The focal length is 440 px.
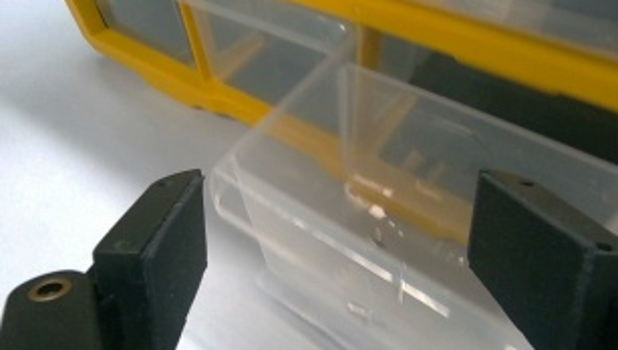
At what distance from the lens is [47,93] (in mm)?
340

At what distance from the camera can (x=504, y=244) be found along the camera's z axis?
9.1 cm

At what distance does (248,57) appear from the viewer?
25.6 cm

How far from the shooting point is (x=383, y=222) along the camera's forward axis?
0.809ft

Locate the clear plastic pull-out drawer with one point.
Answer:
(435, 272)

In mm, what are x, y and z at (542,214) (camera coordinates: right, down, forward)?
(42, 7, 80)

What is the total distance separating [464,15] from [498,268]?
101mm

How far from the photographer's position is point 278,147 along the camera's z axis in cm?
17.0

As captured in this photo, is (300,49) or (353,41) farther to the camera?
(300,49)

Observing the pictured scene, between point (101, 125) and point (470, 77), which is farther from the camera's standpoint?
point (101, 125)

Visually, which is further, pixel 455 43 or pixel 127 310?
pixel 455 43

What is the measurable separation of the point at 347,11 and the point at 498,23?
59mm

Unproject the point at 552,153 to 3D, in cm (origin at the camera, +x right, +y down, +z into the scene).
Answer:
(8.2, -0.7, 14.9)

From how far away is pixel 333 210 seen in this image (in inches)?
9.93

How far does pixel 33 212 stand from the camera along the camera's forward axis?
0.267 m

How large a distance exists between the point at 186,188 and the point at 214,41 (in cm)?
19.7

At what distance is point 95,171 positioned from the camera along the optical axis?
285 mm
